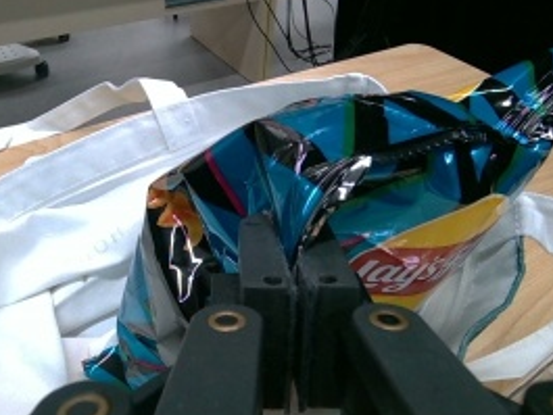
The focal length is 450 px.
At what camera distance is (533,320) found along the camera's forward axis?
30.2cm

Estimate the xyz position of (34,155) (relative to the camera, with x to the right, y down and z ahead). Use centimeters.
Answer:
(-21.4, -4.6, 38.2)

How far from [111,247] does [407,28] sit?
141.1 centimetres

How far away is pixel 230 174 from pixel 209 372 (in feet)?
0.27

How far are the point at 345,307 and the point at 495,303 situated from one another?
0.12 m

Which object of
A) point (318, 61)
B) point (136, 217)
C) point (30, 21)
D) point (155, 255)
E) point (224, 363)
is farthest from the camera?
point (318, 61)

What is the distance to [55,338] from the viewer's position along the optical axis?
0.752ft

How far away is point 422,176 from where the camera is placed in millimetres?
115

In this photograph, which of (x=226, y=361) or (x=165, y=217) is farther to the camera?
(x=165, y=217)

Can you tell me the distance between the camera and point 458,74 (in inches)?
22.26

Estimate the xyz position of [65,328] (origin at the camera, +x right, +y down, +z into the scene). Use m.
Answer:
(-0.119, 0.069, 0.243)

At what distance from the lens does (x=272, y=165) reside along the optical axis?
0.12 m

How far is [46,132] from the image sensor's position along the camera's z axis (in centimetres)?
40.6

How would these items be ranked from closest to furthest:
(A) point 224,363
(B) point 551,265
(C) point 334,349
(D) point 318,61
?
(A) point 224,363
(C) point 334,349
(B) point 551,265
(D) point 318,61

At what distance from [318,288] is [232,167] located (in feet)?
0.21

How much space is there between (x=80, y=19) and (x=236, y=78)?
25.29 inches

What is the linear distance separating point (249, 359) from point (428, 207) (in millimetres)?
74

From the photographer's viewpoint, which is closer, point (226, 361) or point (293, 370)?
point (226, 361)

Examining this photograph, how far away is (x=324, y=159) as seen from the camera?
112 millimetres

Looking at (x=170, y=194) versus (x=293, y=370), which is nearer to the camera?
(x=293, y=370)

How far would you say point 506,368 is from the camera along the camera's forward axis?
0.26m

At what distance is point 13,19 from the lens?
3.773 ft

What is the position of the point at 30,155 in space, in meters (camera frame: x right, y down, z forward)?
(-0.217, -0.046, 0.381)
